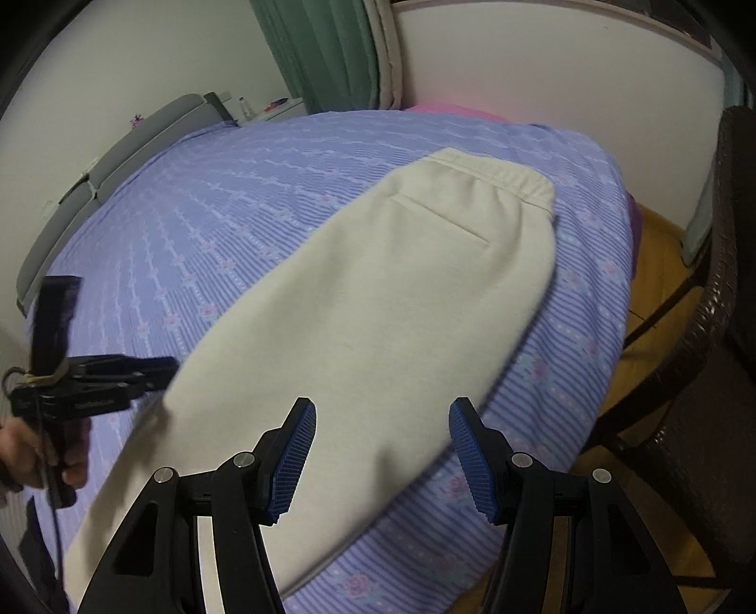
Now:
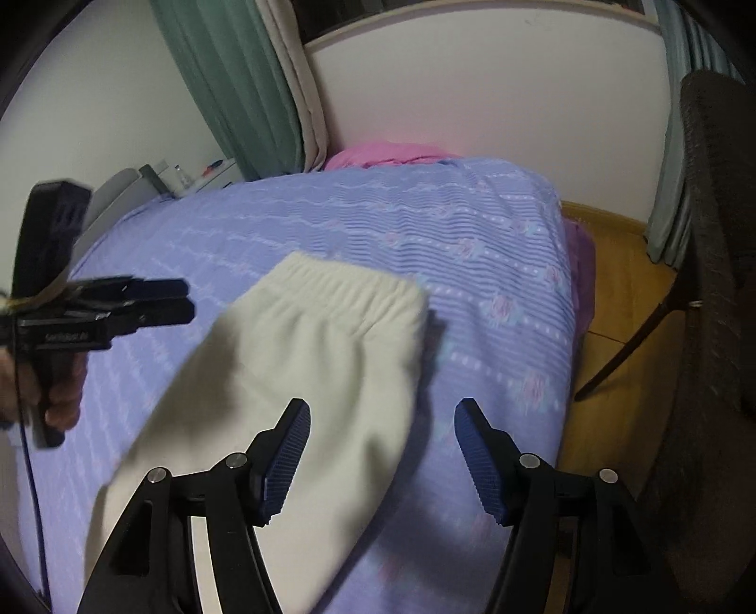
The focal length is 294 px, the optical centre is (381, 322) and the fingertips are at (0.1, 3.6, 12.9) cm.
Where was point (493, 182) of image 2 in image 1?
[577, 146]
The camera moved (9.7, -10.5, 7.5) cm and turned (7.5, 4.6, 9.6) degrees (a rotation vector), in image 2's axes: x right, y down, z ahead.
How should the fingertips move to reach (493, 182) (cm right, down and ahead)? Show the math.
Same point in image 1: (577, 146)
Lens distortion: too large to triangulate
Depth ~ 26.8 cm
Right of the camera ~ 11.7 cm
Down from the camera ~ -14.8 cm
Offset = (right, down, depth) - fingertips = (11.7, -14.8, 26.8) - (0.1, 3.6, 12.9) = (11.6, -18.4, 13.9) cm
Between the fingers? no
